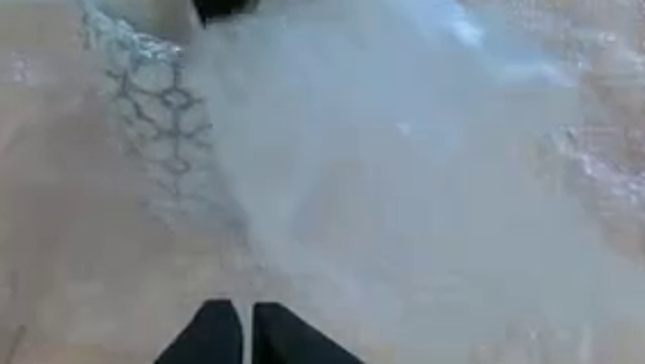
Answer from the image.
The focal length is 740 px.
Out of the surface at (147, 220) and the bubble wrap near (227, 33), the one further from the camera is the surface at (147, 220).
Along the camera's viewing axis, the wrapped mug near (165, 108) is 25 cm out.
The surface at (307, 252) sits 31 cm from the camera.
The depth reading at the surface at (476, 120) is 38 cm.
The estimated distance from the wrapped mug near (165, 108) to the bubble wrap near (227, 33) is 3 cm.
